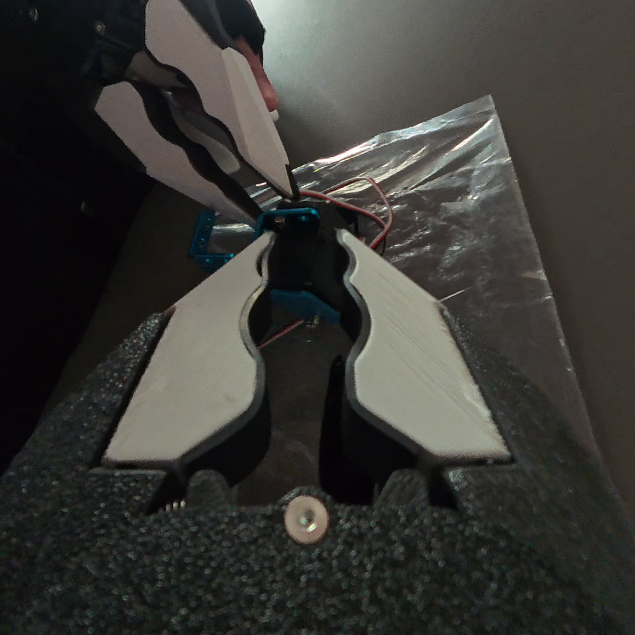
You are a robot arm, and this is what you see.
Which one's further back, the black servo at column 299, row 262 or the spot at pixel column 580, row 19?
The spot at pixel column 580, row 19.
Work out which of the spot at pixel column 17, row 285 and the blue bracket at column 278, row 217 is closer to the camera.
The blue bracket at column 278, row 217.
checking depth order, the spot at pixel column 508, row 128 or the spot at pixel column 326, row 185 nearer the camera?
The spot at pixel column 508, row 128.
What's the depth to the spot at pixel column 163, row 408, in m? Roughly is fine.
0.07 metres.
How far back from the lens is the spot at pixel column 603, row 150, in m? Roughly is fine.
0.16 metres.
